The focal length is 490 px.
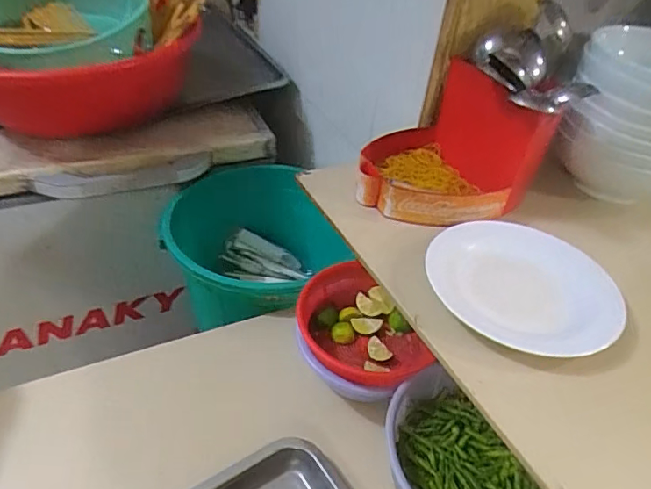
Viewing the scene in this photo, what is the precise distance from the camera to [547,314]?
0.47 meters

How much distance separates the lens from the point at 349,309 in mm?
680

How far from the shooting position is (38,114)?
31.75 inches

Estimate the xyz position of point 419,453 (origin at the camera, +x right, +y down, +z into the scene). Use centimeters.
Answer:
(10.7, 23.7, 53.6)

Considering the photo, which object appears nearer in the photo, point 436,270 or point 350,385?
point 436,270

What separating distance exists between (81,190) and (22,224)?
0.395 ft

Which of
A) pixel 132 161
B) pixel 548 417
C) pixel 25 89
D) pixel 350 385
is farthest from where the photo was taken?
pixel 132 161

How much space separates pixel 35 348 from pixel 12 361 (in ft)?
0.16

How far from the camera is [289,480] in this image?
54.6 cm

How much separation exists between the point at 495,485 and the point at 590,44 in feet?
1.75

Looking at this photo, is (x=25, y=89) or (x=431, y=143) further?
(x=25, y=89)

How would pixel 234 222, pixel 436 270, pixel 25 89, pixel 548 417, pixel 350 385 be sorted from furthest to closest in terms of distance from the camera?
pixel 234 222
pixel 25 89
pixel 350 385
pixel 436 270
pixel 548 417

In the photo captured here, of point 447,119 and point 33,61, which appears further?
point 33,61

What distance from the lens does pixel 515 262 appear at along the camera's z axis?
0.53 m

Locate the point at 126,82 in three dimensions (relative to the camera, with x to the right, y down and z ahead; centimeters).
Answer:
(-30.5, -24.7, 78.6)

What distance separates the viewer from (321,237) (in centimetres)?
103.6

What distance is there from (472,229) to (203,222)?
0.60m

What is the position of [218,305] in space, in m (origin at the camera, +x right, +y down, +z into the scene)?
(-0.240, 0.139, 1.101)

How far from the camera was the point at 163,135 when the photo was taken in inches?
35.05

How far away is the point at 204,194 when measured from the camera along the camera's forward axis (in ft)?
3.21

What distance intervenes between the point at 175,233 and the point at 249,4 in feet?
2.41

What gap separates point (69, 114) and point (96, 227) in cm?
20.5

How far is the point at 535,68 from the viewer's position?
1.919ft
